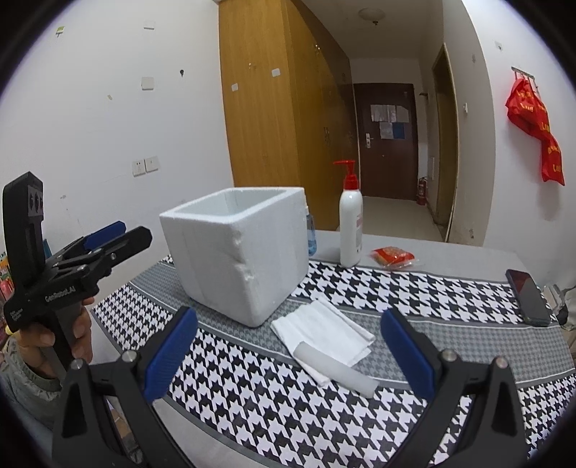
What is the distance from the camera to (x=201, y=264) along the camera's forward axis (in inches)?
11.13

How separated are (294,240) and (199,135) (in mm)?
1373

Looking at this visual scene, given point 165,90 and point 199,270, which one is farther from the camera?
point 165,90

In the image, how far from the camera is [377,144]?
321.9cm

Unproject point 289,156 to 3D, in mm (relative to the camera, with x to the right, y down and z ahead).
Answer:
(5, -601, 1421)

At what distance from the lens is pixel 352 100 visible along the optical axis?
291.8cm

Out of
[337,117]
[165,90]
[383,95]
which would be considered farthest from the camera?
[383,95]

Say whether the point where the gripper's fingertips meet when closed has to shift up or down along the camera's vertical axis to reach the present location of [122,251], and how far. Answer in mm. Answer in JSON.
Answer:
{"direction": "up", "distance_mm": 32}

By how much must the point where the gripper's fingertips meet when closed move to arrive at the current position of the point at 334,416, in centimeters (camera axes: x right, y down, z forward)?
(4.5, 13.4, 3.8)

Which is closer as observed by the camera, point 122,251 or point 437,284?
point 122,251

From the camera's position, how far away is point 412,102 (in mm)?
2602

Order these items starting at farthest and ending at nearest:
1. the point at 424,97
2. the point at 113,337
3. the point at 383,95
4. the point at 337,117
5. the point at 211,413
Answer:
1. the point at 383,95
2. the point at 424,97
3. the point at 337,117
4. the point at 113,337
5. the point at 211,413

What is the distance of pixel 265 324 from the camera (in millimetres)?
303

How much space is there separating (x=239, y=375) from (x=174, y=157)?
53.02 inches

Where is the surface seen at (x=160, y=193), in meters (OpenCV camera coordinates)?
(-0.763, -0.305, 1.132)

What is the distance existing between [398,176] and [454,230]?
2052 mm

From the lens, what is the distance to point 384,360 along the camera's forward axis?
8.62 inches

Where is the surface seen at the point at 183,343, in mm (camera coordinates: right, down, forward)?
(-49, 47, 88)

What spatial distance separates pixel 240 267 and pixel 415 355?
0.210m

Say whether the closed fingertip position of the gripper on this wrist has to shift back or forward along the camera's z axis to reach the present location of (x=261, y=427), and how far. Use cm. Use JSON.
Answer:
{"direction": "forward", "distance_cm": 3.4}

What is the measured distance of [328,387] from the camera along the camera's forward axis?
0.661 feet

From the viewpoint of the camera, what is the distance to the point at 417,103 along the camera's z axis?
2563 millimetres

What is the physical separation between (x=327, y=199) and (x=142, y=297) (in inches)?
75.19

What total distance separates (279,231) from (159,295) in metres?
0.289

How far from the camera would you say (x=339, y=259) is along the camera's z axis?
1.470ft

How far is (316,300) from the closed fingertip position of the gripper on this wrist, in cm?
21.2

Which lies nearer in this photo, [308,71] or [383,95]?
[308,71]
